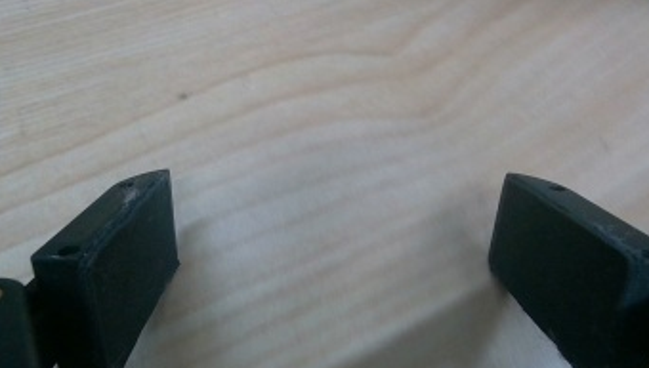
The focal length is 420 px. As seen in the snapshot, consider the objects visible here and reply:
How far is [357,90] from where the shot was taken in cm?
12.8

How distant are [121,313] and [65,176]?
0.199 feet

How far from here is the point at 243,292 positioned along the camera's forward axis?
0.098 m

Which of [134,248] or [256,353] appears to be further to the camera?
[256,353]

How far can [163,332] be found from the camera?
3.66 inches

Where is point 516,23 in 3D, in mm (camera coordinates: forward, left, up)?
(145, -65, 55)

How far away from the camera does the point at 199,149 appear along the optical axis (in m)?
0.115

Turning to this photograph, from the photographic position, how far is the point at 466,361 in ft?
0.313

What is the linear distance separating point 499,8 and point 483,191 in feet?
0.241

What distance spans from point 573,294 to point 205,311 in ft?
0.245

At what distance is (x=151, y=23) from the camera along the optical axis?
136 mm

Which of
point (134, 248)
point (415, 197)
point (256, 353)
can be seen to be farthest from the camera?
point (415, 197)

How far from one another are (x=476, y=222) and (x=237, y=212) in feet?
0.205

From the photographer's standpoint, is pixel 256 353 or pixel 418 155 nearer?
pixel 256 353

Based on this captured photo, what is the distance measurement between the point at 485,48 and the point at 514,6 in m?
0.024

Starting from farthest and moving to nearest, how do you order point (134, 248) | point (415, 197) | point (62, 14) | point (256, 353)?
point (62, 14), point (415, 197), point (256, 353), point (134, 248)

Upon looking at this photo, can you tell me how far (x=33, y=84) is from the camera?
0.122 metres

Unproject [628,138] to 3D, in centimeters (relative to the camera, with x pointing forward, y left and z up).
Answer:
(12.6, -8.8, 1.3)

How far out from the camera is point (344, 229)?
4.23 inches

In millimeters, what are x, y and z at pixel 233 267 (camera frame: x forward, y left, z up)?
(101, 22, -21)

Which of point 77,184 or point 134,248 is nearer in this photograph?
point 134,248

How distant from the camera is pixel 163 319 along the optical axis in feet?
0.310

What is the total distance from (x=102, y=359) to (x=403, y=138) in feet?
0.301
